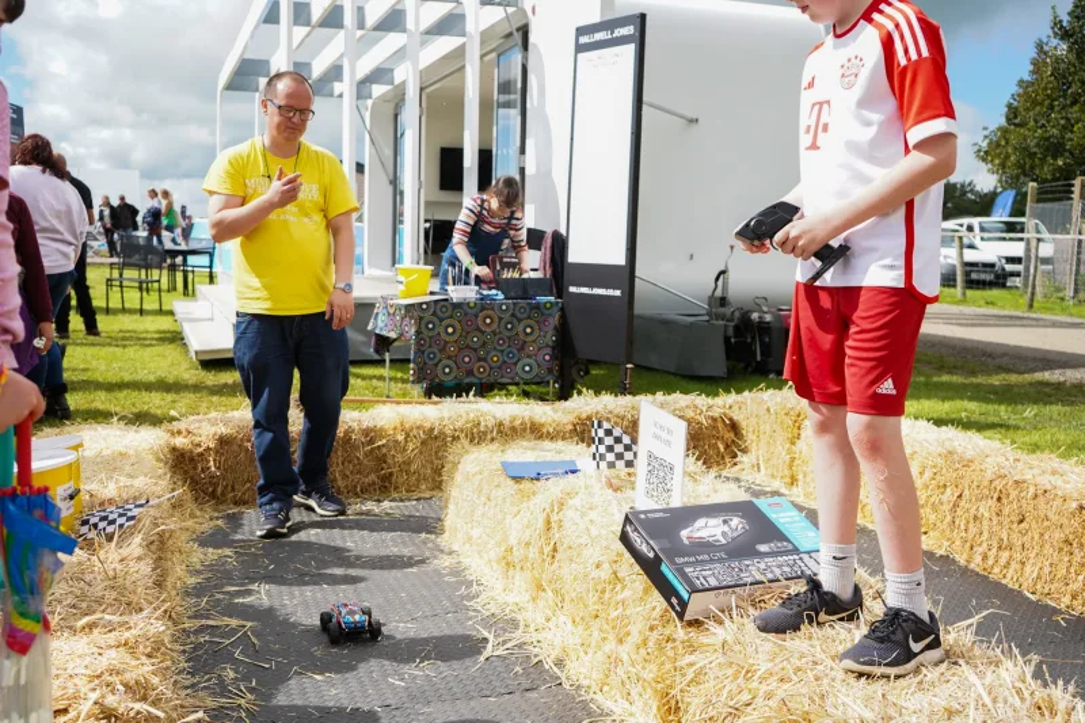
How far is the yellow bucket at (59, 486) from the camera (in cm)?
302.1
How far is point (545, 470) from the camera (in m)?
3.650
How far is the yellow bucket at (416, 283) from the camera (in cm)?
662.1
